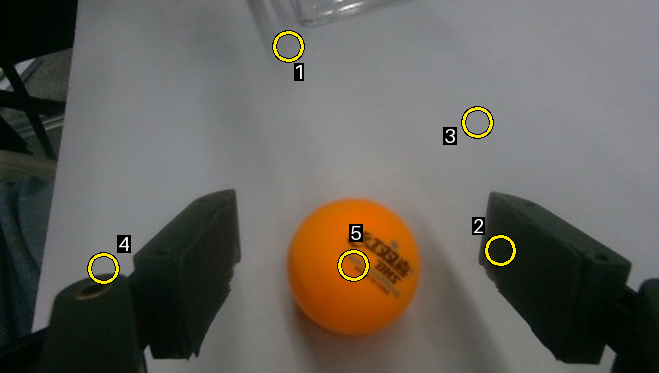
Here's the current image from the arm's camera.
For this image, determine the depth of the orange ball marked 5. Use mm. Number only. 82
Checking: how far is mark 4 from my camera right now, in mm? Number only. 134
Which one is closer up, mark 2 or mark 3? mark 2
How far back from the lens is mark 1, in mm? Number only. 196
